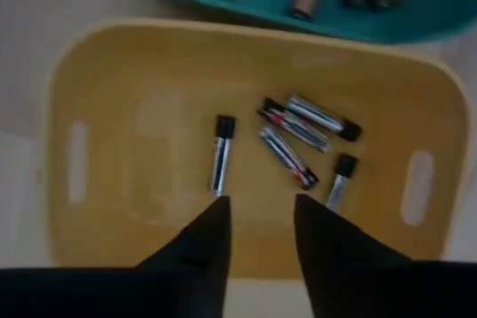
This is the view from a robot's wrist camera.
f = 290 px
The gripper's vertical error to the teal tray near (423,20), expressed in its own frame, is 7.0 cm up.
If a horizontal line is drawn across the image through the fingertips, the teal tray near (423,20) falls above it.
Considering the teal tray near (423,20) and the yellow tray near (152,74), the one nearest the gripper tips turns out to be the yellow tray.
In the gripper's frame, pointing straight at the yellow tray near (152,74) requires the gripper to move up.
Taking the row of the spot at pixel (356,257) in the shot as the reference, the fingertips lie above it.
